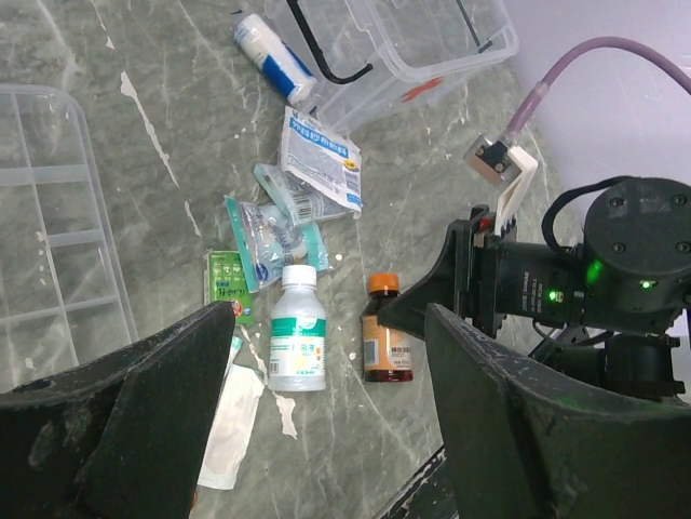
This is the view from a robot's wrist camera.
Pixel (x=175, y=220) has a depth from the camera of 33.3 cm.
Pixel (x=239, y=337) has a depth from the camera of 33.3 cm.
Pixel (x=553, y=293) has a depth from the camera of 29.1 cm.
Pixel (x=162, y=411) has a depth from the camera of 9.5 cm.
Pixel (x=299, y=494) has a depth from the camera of 34.3 cm.
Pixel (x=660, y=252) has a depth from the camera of 21.1 cm.
